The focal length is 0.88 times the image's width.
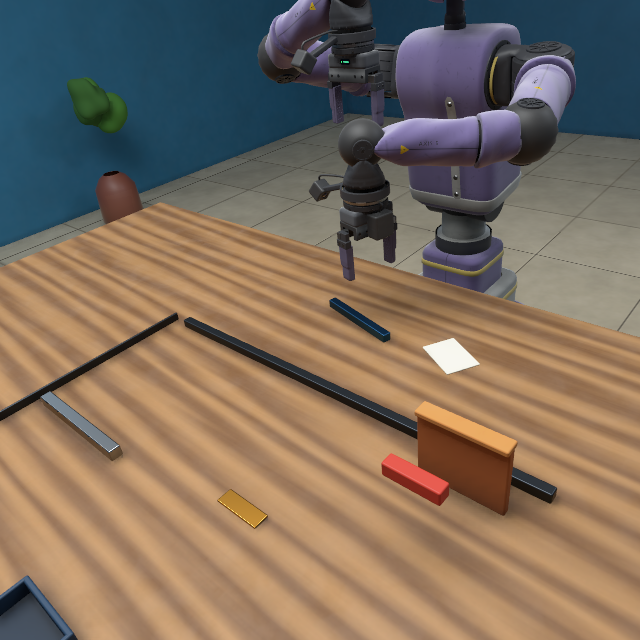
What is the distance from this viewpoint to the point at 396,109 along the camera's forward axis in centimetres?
505.4

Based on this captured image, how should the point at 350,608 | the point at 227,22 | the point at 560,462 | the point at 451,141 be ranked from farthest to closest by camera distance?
1. the point at 227,22
2. the point at 451,141
3. the point at 560,462
4. the point at 350,608

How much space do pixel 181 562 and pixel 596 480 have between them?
427mm

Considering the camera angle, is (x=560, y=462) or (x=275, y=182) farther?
(x=275, y=182)

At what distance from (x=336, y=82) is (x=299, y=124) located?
433.3cm

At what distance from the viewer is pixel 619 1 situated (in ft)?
11.826

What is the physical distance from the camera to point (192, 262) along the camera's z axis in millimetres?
1127

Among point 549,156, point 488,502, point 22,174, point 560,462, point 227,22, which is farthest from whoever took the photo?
point 227,22

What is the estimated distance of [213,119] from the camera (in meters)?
4.302

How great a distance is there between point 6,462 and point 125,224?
765mm

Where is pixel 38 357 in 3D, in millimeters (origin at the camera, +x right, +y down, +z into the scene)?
(-442, 59, 890)

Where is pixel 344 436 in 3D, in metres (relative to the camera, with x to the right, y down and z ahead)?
(0.029, 0.139, 0.674)

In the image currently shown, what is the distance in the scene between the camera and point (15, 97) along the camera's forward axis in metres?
3.245

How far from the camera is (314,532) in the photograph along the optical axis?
565 millimetres

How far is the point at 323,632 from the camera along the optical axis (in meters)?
0.480

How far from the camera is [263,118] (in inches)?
183.72

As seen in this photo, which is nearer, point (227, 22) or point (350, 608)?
point (350, 608)

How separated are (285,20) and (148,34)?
11.047 ft

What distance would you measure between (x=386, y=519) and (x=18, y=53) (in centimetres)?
359.2

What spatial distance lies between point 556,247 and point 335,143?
2.406m

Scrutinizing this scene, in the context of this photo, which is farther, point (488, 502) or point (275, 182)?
point (275, 182)

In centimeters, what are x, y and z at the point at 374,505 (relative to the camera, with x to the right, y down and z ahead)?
(5.6, 19.2, 58.5)

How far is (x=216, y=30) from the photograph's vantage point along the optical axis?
410.0 cm
